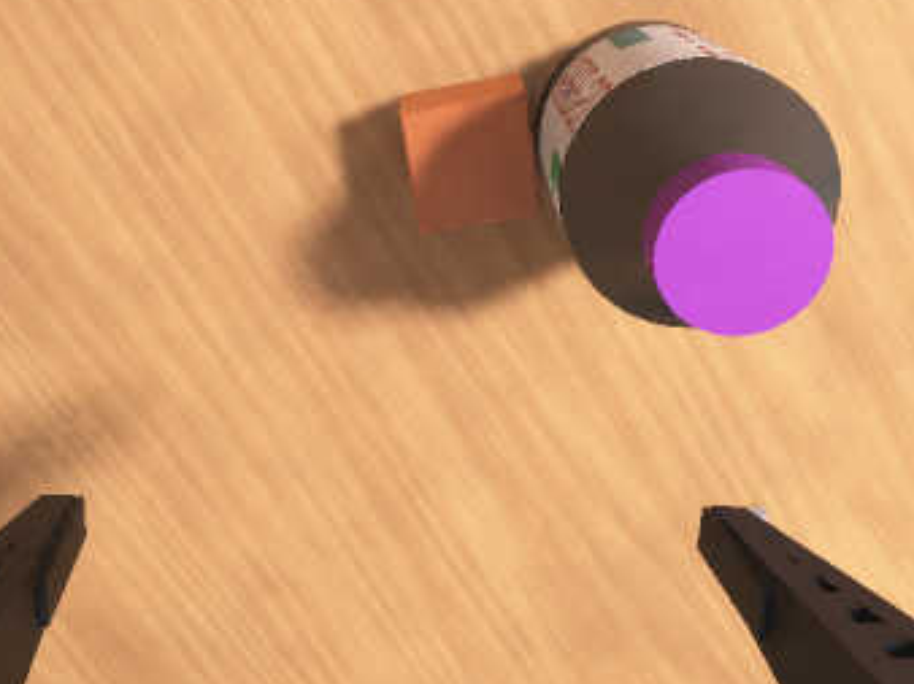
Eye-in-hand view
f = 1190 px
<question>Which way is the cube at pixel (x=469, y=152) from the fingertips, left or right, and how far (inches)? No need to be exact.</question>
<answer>1 in to the right to line up with the cube at pixel (x=469, y=152).</answer>
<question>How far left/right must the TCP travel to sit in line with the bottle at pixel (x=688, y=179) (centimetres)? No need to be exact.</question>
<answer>Just about 5 cm to the right.</answer>
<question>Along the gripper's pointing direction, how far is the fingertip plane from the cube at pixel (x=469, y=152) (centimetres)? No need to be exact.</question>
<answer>16 cm ahead.</answer>
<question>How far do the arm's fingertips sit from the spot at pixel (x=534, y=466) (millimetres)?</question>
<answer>Around 213 mm to the spot at pixel (x=534, y=466).</answer>
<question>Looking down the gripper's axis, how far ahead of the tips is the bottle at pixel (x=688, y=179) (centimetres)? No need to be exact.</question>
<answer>That'd be 7 cm.</answer>
